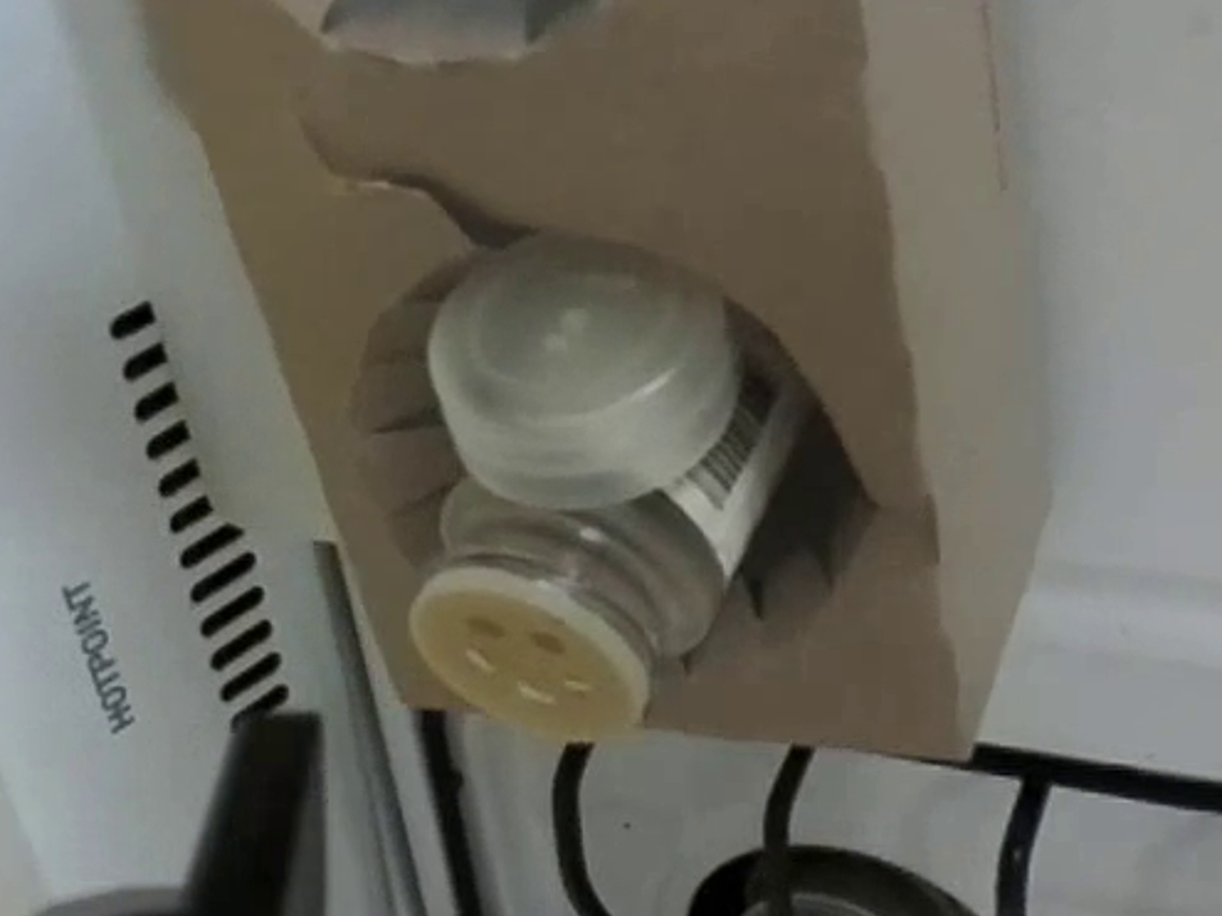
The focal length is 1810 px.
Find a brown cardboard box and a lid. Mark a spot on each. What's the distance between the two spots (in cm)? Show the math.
Brown cardboard box: pixel (749, 119), depth: about 23.6 cm
Lid: pixel (583, 359), depth: about 26.1 cm
Difference in the image plane: about 3.4 cm
Depth difference = 26.1 - 23.6 = 2.5 cm
Straight-line distance = sqrt(difference in the image plane^2 + depth difference^2) = sqrt(3.4^2 + 2.5^2) = 4.2 cm
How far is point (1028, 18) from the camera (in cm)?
29.1
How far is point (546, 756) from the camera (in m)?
0.488
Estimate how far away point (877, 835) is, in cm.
47.2
